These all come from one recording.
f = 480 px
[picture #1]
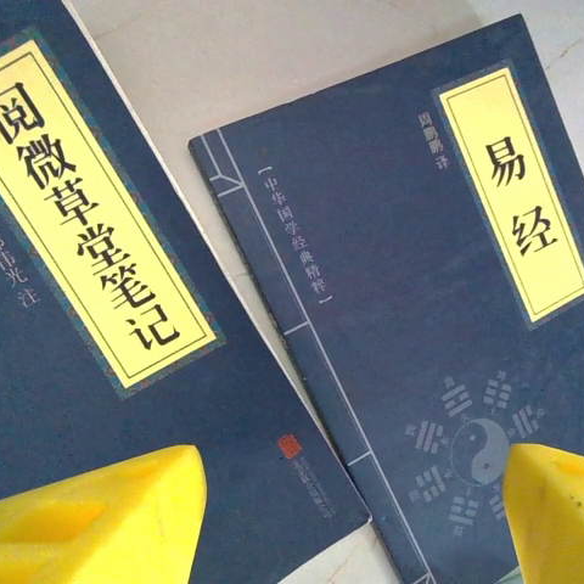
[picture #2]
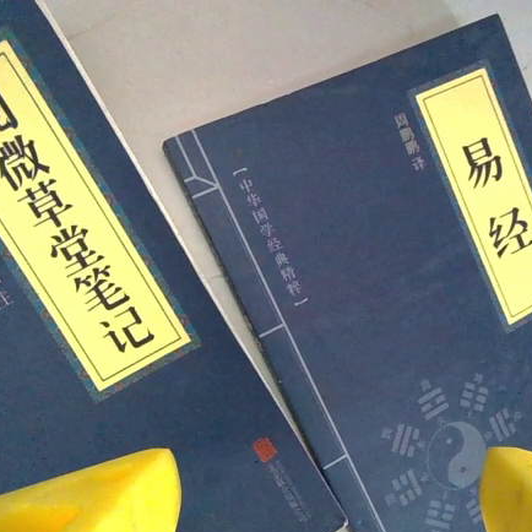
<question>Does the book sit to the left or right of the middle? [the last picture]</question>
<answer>right</answer>
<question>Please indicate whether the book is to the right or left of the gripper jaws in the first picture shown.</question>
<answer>right</answer>
